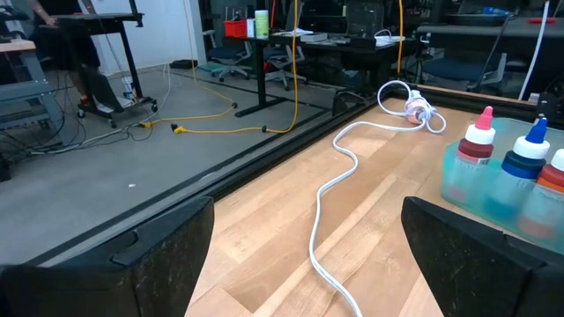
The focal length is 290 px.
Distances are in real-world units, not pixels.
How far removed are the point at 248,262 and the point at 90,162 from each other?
2.253m

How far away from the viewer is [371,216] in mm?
350

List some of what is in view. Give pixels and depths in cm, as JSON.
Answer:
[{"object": "red-capped bottle", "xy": [478, 143], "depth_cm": 32.0}]

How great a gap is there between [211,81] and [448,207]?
13.552ft

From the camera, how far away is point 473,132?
320 millimetres

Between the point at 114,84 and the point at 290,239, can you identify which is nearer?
the point at 290,239

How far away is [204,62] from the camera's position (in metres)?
4.606

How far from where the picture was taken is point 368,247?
0.306 m

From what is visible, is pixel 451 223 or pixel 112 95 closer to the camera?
pixel 451 223

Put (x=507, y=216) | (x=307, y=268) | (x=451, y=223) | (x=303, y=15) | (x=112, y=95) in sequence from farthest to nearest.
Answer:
(x=303, y=15), (x=112, y=95), (x=507, y=216), (x=307, y=268), (x=451, y=223)

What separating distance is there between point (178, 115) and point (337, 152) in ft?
8.891

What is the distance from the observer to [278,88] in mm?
3618

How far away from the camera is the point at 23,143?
229.6 cm

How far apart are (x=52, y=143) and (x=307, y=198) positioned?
2.724 m

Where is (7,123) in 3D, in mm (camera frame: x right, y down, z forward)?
(-2110, -294, 2153)

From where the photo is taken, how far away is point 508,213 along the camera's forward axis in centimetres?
31.1

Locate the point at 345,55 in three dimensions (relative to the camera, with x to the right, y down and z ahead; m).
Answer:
(0.531, -0.942, 2.499)

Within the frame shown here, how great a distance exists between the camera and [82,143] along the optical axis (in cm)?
234.0
